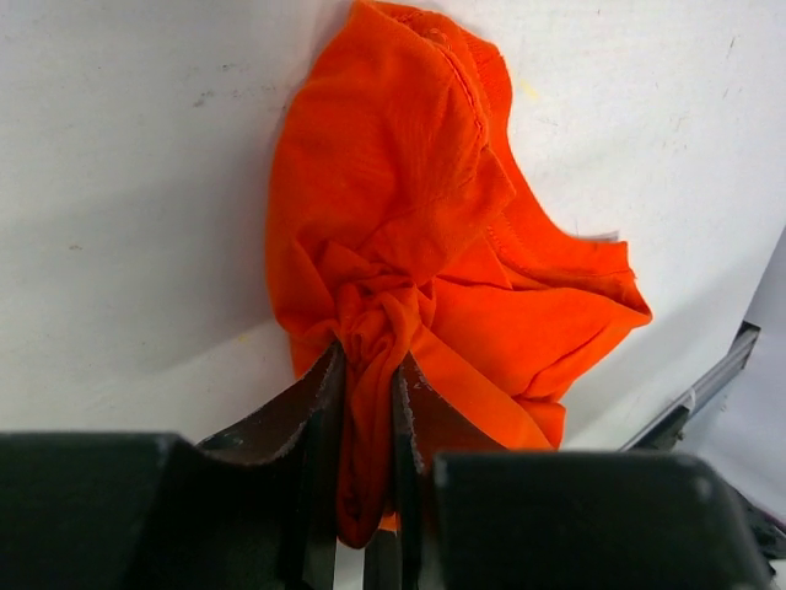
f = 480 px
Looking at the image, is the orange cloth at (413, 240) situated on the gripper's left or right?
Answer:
right
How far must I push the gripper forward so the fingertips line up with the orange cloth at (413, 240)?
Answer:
0.031 meters
